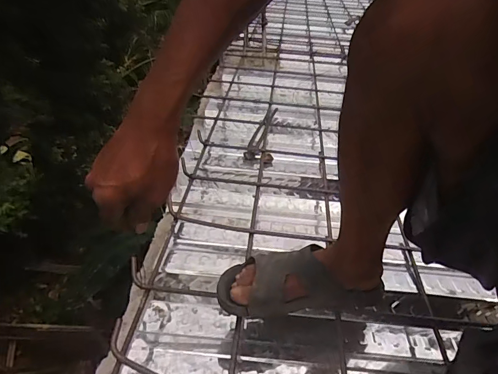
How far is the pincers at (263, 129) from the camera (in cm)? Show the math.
Edges: (273, 109), (249, 161)
True size ≈ 16.1 cm
Size in the image = √((273 − 249)² + (161 − 109)²) = 57 px
Focal length ≈ 380 px
Depth = focal length × true size ÷ size in the image = 380 × 16.1 ÷ 57 = 107.3 cm
